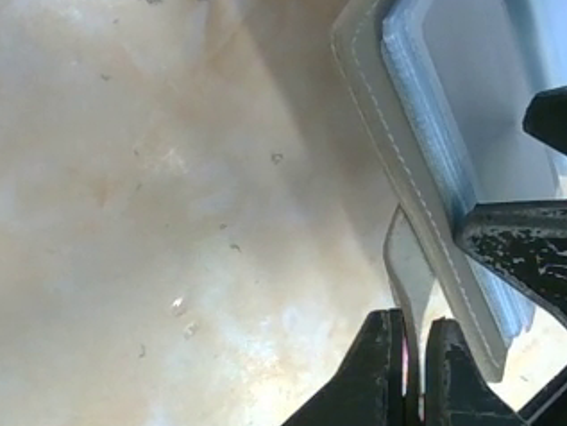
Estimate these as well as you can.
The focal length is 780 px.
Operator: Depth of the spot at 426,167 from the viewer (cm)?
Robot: 16.5 cm or so.
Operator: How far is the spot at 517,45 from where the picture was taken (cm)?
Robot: That's 19.9 cm.
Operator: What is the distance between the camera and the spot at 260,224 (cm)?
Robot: That's 18.6 cm.
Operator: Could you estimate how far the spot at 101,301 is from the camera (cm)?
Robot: Its depth is about 16.8 cm.
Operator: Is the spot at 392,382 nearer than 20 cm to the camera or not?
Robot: Yep.
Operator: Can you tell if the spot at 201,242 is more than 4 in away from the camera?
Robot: Yep.
